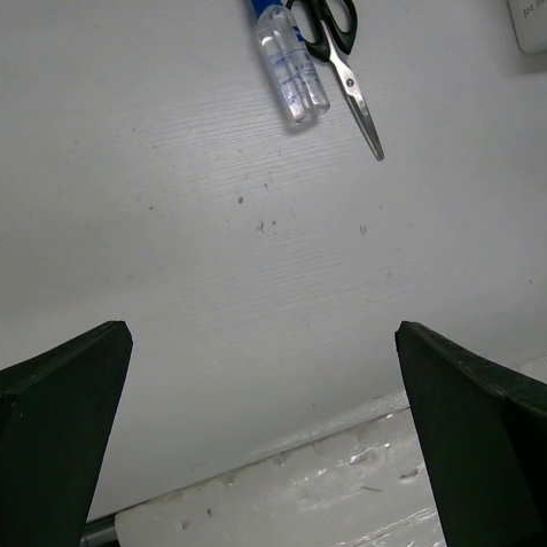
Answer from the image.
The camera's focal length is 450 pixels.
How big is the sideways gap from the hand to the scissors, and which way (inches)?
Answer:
right: 2.0 in
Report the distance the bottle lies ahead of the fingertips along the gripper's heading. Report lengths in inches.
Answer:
about 11.2 in
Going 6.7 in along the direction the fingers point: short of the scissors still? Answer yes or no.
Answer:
yes
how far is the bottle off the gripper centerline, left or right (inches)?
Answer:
right: 0.3 in
